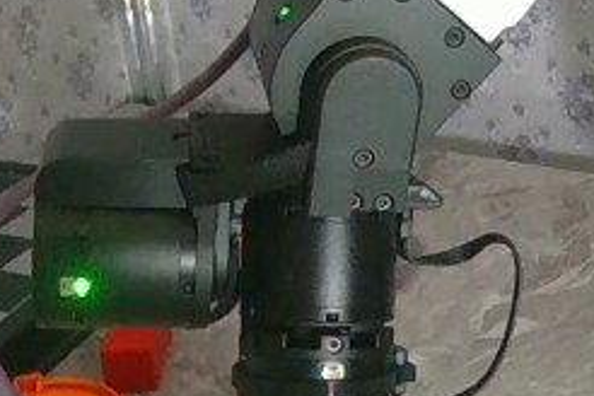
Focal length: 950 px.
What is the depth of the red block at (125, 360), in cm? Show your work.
True size: about 3.5 cm
Endpoints: (102, 360), (165, 360)
Size in the image = 165 - 102 = 63 px
Depth = focal length * true size / size in the image = 950 * 3.5 / 63 = 52.8 cm
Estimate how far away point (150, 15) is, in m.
1.019
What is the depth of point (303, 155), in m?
0.294
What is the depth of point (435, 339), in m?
0.580
